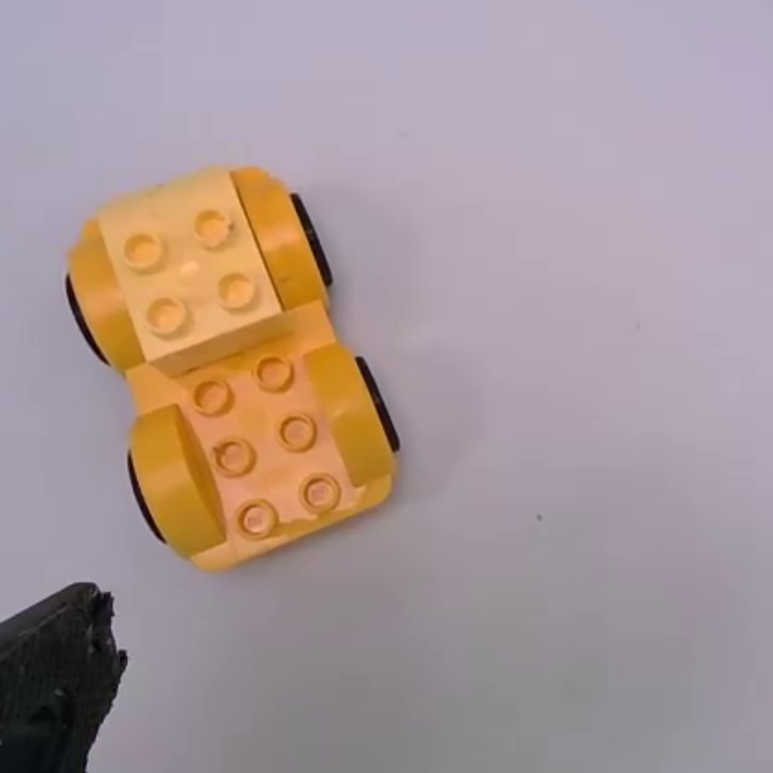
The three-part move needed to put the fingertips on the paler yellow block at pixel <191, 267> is 6 cm to the left, 2 cm up and 8 cm forward.
